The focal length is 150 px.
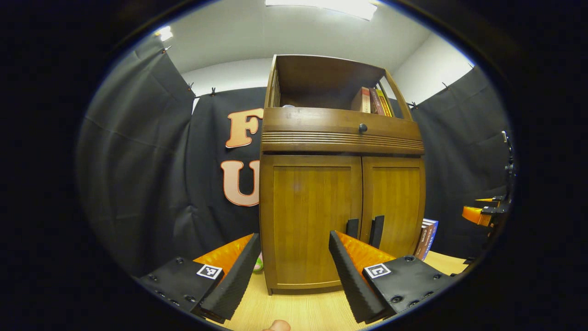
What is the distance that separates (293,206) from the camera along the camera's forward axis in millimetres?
369

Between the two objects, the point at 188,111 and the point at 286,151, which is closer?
the point at 286,151

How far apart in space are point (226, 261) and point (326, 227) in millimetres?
336

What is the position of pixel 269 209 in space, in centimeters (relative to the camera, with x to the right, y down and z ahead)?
(-6.1, 12.5, 36.4)

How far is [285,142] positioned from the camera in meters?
0.39

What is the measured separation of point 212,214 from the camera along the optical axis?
0.88 m

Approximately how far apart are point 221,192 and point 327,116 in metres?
0.86

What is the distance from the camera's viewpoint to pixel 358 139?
1.305 feet

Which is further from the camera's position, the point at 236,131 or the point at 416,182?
the point at 236,131

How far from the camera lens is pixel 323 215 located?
37.0cm

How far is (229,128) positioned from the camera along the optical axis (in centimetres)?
95.1

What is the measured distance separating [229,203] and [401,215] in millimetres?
966

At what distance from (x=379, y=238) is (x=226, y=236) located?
1.01 meters

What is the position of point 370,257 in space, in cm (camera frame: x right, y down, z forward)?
(5.8, 7.7, 7.9)

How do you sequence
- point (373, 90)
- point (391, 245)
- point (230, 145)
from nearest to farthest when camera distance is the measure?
point (391, 245) < point (373, 90) < point (230, 145)

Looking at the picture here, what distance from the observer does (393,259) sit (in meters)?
0.07

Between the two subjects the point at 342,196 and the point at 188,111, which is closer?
the point at 342,196

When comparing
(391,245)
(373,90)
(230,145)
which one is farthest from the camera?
(230,145)

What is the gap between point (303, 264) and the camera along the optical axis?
339mm

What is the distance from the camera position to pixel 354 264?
7.6 cm

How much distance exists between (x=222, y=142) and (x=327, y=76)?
2.762 feet

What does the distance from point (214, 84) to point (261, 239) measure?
1598 mm

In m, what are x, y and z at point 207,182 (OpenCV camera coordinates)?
(-0.589, 0.118, 0.889)
